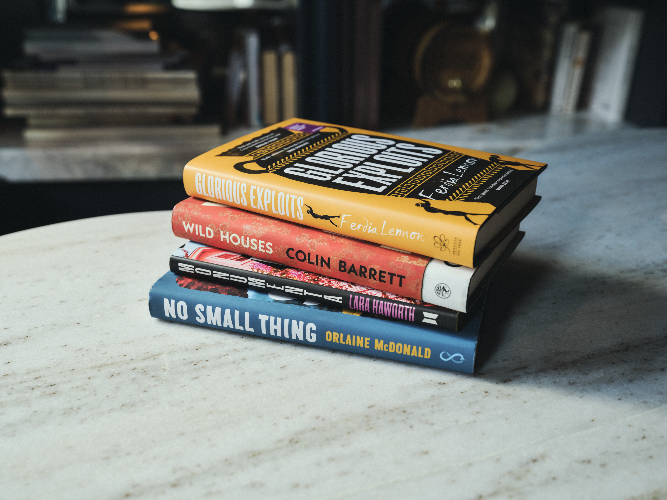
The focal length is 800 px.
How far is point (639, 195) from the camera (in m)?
0.775
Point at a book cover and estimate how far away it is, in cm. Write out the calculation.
Location: (370, 185)
Opposite edges: (188, 164), (527, 204)
Apparent span = sqrt((527 - 188)**2 + (204 - 164)**2) = 341 px
Real span ~ 23.1 cm
Depth = focal length * real span / apparent span = 800 * 23.1 / 341 = 54.2 cm
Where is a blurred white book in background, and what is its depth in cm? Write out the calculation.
Location: (615, 62)
Opposite edges: (607, 120), (624, 8)
Apparent span = sqrt((624 - 607)**2 + (120 - 8)**2) = 113 px
Real span ~ 20.4 cm
Depth = focal length * real span / apparent span = 800 * 20.4 / 113 = 144.4 cm
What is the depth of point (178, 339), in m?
0.548
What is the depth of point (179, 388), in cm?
50.2
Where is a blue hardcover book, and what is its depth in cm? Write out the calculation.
Location: (313, 322)
Opposite edges: (150, 293), (473, 352)
Apparent span = sqrt((473 - 150)**2 + (352 - 293)**2) = 328 px
Real span ~ 21.7 cm
Depth = focal length * real span / apparent span = 800 * 21.7 / 328 = 52.9 cm
